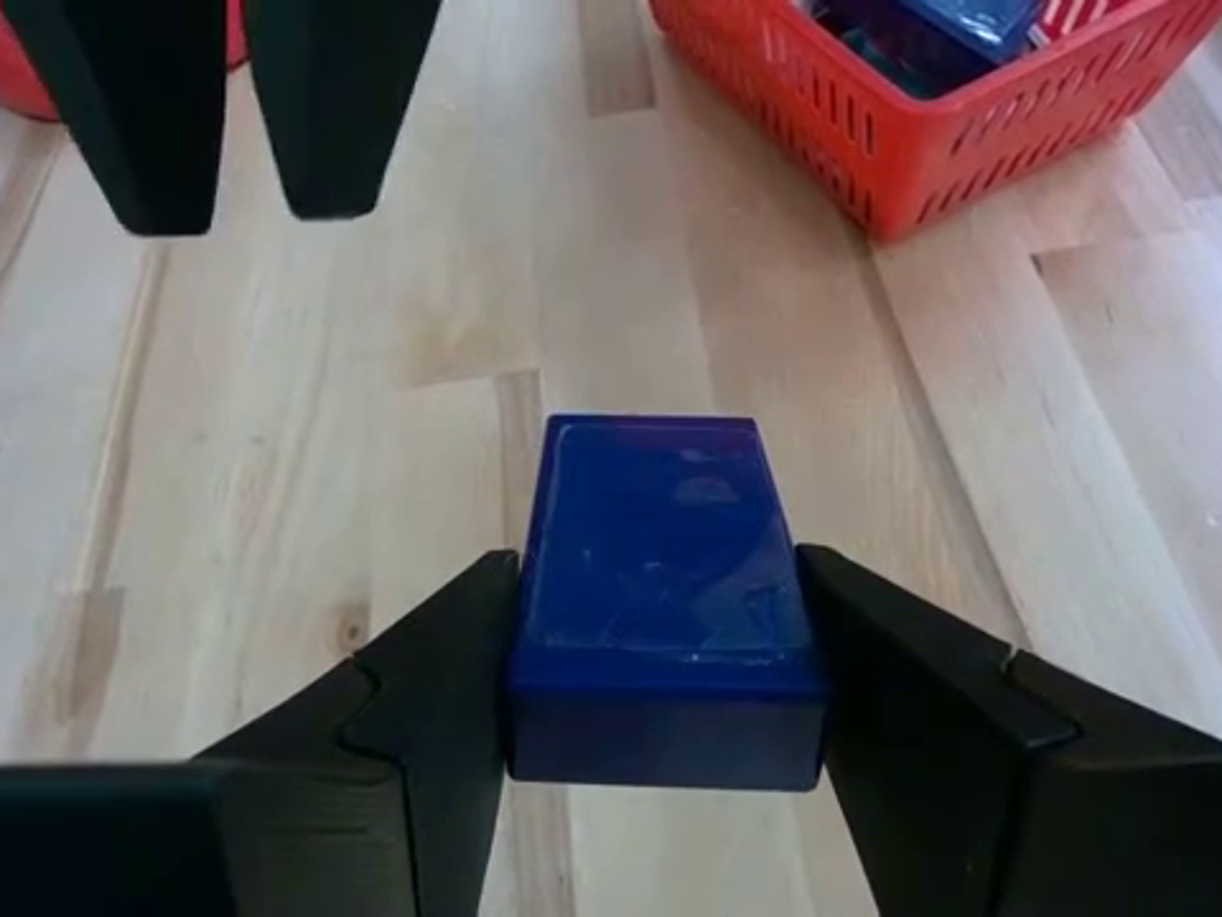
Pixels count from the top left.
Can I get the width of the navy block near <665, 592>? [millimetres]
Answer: 32 millimeters.
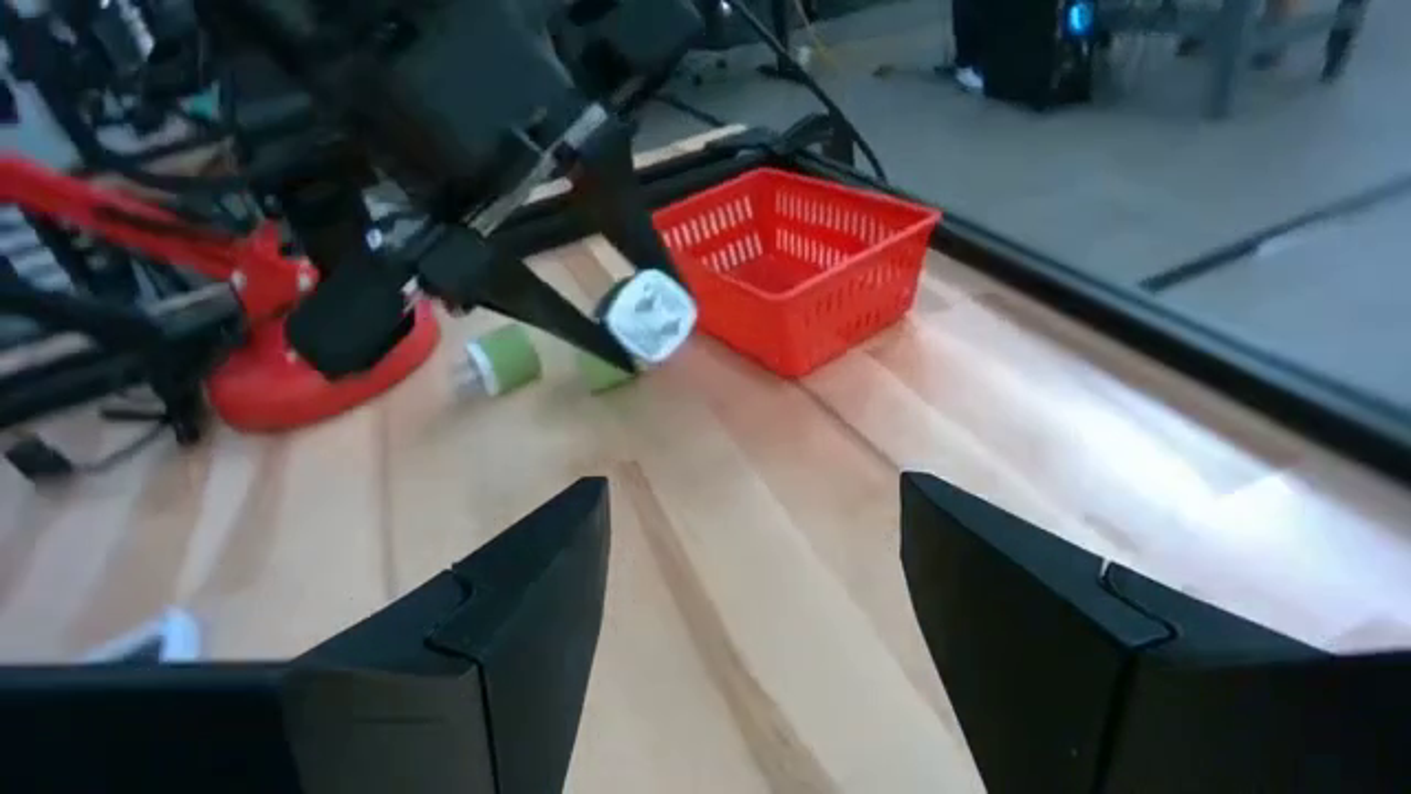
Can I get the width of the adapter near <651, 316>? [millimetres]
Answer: 31 millimeters.
